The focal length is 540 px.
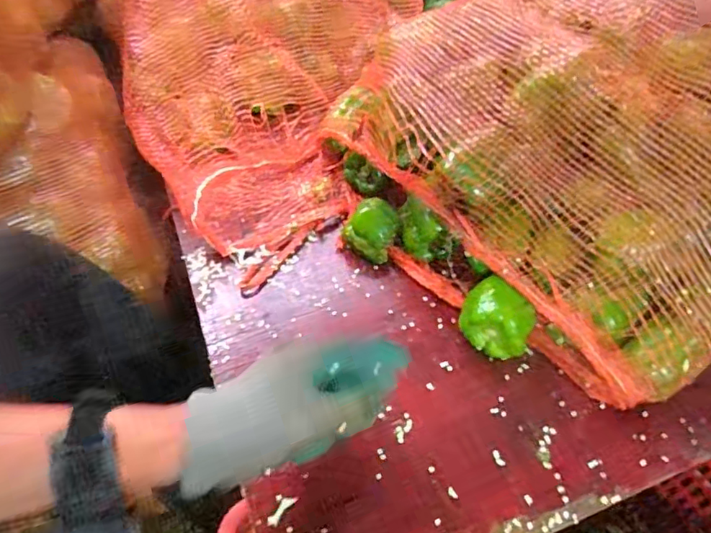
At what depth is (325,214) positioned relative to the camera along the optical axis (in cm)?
63.3

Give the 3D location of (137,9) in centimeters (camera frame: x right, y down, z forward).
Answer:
(-27.4, -32.3, 67.7)

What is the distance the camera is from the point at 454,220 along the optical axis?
1.759 ft

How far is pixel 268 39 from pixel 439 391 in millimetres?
494

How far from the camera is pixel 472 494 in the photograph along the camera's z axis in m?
0.445

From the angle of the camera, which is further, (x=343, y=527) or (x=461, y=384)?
(x=461, y=384)

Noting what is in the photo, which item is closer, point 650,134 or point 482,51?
point 650,134

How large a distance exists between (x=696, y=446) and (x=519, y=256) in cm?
22.6

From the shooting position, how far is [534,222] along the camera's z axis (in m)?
0.509

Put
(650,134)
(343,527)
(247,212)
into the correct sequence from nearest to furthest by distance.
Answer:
(343,527)
(650,134)
(247,212)

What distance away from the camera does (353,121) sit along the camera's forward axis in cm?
63.5

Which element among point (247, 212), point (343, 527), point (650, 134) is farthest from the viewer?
point (247, 212)

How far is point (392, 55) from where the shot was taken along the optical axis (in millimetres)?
618

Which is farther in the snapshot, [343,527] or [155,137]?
[155,137]

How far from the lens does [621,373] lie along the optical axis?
46.8 cm

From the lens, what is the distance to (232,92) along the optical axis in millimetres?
683

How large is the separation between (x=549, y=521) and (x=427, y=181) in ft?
1.037

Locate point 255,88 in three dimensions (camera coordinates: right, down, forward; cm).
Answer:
(-12.8, -22.7, 68.8)

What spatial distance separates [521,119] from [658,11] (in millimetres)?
161

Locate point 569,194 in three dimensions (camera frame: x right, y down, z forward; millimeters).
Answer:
(198, -66, 499)

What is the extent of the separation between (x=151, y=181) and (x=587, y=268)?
0.564 meters

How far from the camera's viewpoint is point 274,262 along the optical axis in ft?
1.963

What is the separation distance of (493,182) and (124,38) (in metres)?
0.492
